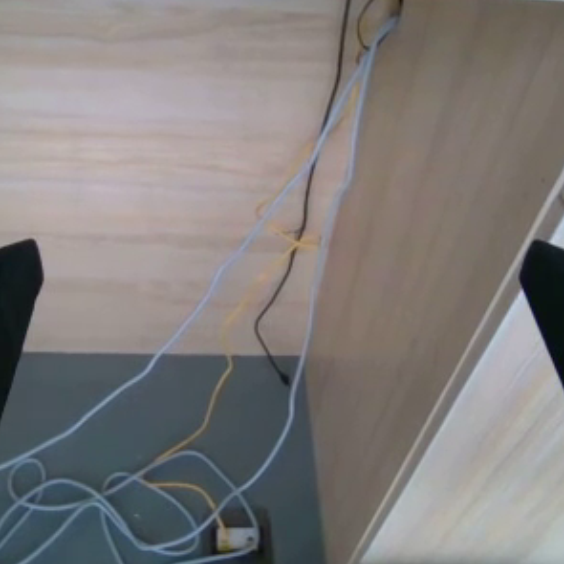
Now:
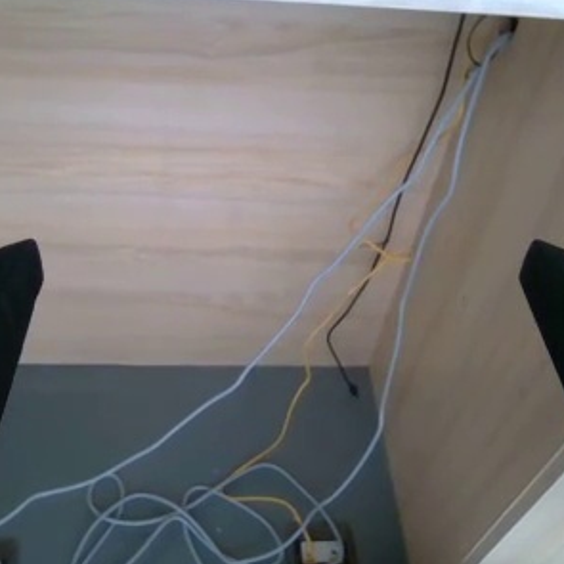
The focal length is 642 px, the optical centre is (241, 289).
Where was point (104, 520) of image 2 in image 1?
[21, 505]
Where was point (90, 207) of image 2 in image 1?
[4, 192]
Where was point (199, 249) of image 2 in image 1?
[118, 236]
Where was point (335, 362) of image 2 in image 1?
[263, 351]
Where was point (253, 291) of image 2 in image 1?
[177, 278]
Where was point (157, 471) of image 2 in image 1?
[83, 457]
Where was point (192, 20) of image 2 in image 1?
[82, 4]
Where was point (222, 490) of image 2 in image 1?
[143, 476]
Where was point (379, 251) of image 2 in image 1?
[288, 238]
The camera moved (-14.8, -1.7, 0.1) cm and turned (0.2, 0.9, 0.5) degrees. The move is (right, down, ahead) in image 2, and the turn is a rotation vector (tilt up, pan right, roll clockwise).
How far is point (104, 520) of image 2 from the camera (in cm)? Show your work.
Same point in image 1: (21, 505)
Lens distortion: small
Without the rotation = (21, 505) rotated by (-0.2, -0.9, -0.5) degrees = (11, 511)
Shift in x = 11 - 104 = -93 px
Pixels from centre = 11 - 241 = -230 px
Depth = (focal length * move right - pixels from centre * move ahead) / shift = (642 * (-14.8) - (-230) * 0.1) / (-93) = (-9501.6 - (-23)) / (-93) = -9478.6 / (-93) = 101.9 cm
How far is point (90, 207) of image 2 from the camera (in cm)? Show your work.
Same point in image 1: (4, 192)
Lens distortion: small
Without the rotation = (4, 192) rotated by (-0.2, -0.9, -0.5) degrees = (-8, 196)
Shift in x = -8 - 90 = -98 px
Pixels from centre = -8 - 241 = -249 px
Depth = (focal length * move right - pixels from centre * move ahead) / shift = (642 * (-14.8) - (-249) * 0.1) / (-98) = (-9501.6 - (-24.9)) / (-98) = -9476.7 / (-98) = 96.7 cm
